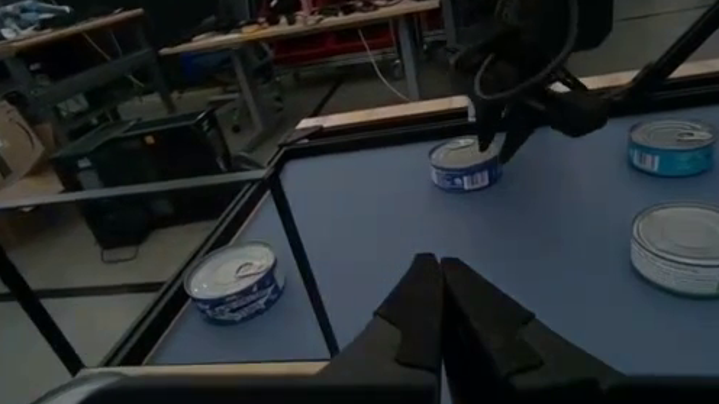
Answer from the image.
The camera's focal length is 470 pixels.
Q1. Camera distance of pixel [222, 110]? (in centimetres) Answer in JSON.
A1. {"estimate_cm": 370.5}

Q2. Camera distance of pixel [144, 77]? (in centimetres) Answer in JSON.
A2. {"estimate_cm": 389.8}

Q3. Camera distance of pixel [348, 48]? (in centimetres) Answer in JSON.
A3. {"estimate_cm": 359.8}

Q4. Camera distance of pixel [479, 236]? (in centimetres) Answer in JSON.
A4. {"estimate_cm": 45.0}

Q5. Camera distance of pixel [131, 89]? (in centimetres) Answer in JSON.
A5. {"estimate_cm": 385.3}

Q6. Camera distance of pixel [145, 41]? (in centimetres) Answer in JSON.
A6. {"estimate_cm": 358.7}

